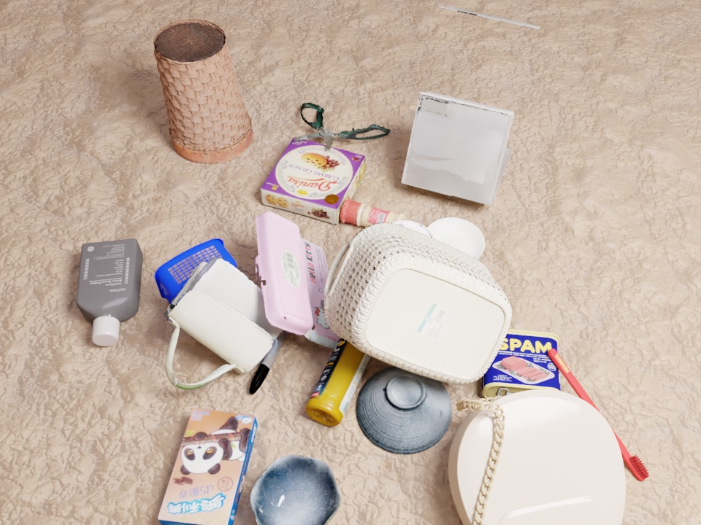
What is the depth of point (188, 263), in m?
0.986
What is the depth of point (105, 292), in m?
0.997
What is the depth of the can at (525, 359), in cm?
97.5
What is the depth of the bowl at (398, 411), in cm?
93.2
